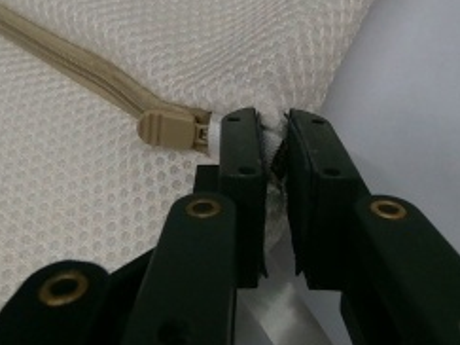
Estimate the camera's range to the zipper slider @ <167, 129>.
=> The zipper slider @ <167, 129> sits about 103 mm away.
